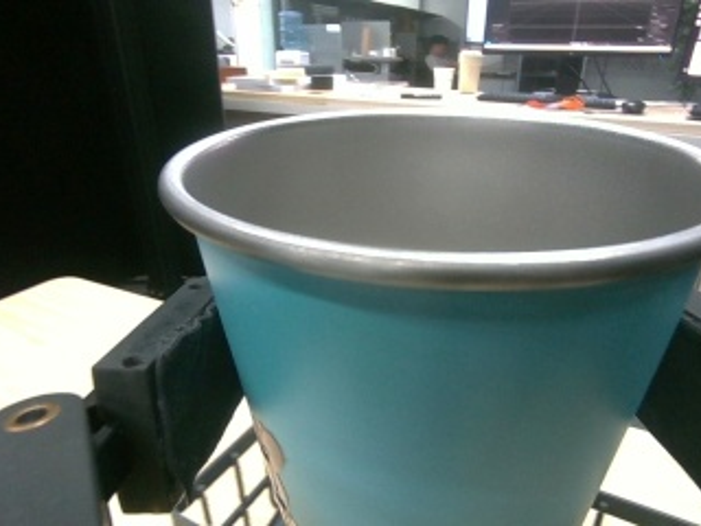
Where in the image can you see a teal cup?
(447,362)

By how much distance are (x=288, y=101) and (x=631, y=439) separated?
149.5 cm

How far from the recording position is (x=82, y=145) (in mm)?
1346

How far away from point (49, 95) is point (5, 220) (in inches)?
12.81

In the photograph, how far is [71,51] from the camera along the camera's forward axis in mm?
1254

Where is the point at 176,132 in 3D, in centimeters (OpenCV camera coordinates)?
(-49.1, -37.0, 138.7)

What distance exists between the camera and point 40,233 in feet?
4.170

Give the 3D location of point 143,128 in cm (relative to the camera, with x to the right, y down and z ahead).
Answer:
(-57.4, -37.6, 136.6)

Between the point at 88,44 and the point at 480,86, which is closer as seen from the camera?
the point at 88,44

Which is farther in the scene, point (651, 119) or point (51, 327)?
point (651, 119)

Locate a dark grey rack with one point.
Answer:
(237, 483)

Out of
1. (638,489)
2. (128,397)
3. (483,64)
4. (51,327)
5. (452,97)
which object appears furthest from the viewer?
(483,64)

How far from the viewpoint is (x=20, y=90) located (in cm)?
115.2

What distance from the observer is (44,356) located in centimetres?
46.7

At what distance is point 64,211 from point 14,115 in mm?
274

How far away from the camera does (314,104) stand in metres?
1.559

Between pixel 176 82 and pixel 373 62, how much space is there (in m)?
3.118

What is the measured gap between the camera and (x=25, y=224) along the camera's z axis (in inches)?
48.28

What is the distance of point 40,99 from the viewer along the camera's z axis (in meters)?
1.204
